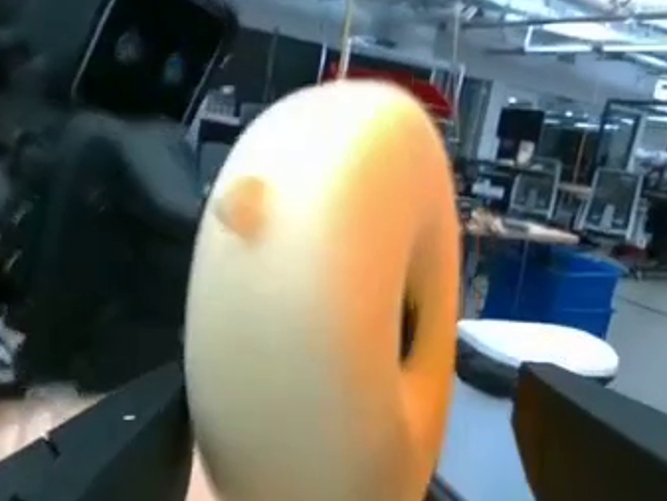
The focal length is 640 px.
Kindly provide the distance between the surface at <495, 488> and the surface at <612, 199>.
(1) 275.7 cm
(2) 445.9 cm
2
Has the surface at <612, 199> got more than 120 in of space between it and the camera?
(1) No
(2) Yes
2
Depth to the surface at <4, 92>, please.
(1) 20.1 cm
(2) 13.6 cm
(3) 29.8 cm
1
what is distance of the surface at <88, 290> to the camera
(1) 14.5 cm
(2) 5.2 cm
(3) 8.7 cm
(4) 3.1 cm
1
